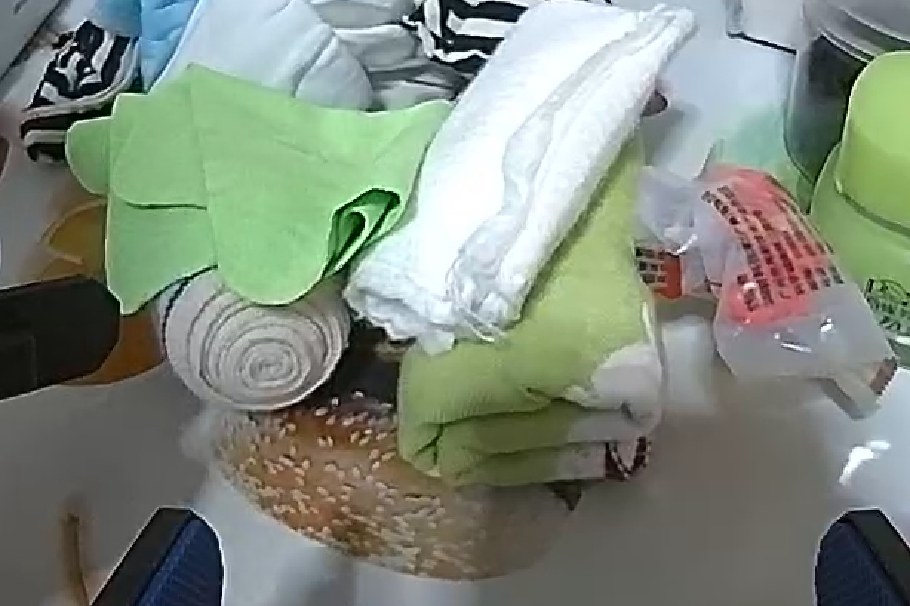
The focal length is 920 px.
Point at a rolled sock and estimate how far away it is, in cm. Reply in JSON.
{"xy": [255, 337], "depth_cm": 18.1}
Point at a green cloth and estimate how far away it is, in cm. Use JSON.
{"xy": [251, 180], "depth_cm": 19.2}
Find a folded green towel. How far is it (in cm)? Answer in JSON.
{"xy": [531, 372], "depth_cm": 17.8}
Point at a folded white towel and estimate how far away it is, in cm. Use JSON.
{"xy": [531, 163], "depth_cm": 18.5}
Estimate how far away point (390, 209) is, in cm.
18.0
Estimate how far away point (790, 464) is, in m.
0.196
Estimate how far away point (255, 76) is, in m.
0.250
